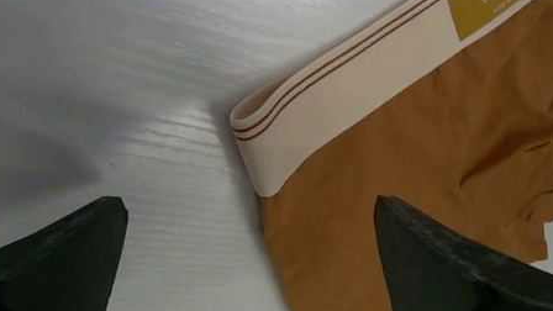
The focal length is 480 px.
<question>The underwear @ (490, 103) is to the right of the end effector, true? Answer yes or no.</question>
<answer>Yes.</answer>
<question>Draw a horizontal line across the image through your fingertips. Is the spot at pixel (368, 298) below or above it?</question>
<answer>Below.</answer>
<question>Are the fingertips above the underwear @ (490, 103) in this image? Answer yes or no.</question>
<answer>No.</answer>
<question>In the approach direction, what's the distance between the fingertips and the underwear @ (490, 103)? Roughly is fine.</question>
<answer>4 inches.</answer>
